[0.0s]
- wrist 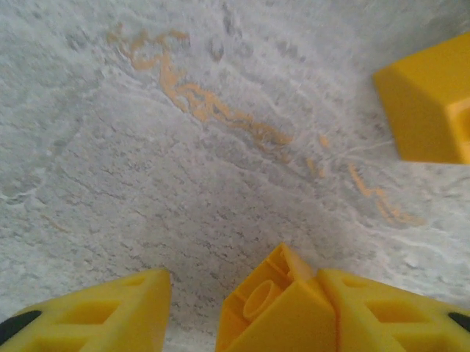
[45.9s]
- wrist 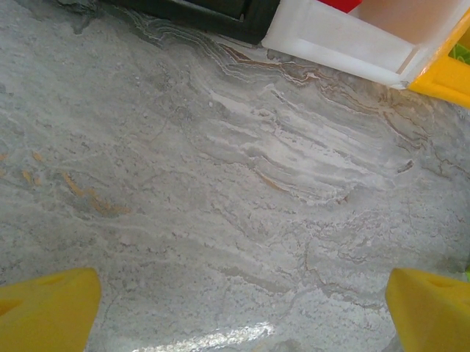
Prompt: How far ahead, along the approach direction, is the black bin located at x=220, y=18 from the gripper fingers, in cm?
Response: 8.7 cm

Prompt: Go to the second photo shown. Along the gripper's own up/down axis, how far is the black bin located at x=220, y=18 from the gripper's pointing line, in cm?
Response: 8.1 cm up

